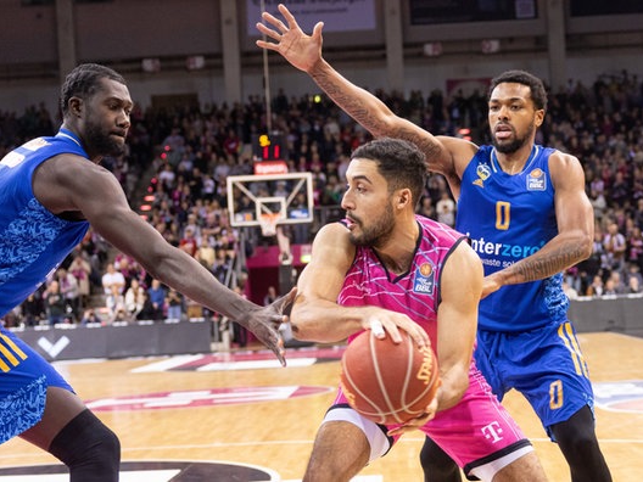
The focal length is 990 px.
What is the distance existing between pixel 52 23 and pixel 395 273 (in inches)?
1184

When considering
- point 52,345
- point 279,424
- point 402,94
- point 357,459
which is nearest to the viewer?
point 357,459

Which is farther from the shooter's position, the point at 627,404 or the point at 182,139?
the point at 182,139

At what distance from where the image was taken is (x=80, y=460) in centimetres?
362

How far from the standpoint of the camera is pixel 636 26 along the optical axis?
104ft

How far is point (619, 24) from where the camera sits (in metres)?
31.7

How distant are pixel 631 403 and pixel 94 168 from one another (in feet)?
25.9

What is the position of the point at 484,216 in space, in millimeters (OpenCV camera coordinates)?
(840, -129, 5176)

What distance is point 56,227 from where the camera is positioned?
3772mm

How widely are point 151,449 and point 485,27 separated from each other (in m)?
25.2

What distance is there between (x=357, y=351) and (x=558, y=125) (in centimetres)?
2641

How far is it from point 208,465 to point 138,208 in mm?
20067

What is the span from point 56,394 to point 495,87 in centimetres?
285

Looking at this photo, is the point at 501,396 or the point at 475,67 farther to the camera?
the point at 475,67

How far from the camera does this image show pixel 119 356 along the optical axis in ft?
66.1

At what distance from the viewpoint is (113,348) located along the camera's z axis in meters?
20.2

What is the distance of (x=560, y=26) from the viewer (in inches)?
1249

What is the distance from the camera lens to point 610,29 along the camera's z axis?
31.7 meters

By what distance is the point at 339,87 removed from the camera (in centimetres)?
534

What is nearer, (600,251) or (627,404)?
(627,404)

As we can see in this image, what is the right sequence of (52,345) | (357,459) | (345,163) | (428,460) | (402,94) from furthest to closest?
1. (402,94)
2. (345,163)
3. (52,345)
4. (428,460)
5. (357,459)

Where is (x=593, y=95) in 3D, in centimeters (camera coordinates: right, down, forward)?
(843, -451, 3115)

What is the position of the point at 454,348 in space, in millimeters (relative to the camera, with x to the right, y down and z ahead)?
(515, 416, 3862)
